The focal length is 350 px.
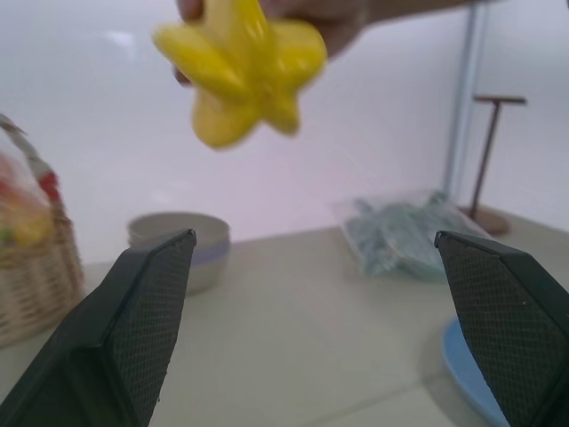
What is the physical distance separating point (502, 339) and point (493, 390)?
0.012 metres

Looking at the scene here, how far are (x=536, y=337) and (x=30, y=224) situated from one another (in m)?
0.468

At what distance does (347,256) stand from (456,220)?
195 millimetres

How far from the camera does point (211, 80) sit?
0.375ft

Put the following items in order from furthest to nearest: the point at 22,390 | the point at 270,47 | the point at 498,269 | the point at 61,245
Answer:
the point at 61,245
the point at 270,47
the point at 498,269
the point at 22,390

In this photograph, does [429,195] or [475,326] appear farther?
[429,195]

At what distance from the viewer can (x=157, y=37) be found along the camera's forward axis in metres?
0.114

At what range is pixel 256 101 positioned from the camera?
0.122m

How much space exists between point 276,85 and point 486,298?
85mm

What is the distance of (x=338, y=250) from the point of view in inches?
23.41

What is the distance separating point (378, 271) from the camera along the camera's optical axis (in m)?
0.484

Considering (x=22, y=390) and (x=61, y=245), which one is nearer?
(x=22, y=390)

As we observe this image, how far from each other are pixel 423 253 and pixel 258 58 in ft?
1.489

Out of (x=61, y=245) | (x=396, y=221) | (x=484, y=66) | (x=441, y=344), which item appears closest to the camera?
(x=441, y=344)

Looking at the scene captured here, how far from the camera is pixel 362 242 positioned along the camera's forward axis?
55.2 cm

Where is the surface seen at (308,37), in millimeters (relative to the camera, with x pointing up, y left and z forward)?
(59, -8, 115)

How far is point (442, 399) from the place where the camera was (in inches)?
11.71

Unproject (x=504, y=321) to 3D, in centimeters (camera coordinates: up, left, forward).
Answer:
(-2.2, -4.6, 7.3)

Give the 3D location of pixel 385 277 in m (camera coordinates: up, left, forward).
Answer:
(-0.089, -0.145, 0.506)

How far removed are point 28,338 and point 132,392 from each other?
412 millimetres

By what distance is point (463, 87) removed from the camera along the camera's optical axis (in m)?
0.923

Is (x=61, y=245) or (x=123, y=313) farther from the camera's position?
(x=61, y=245)

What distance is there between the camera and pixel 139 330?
0.217 feet
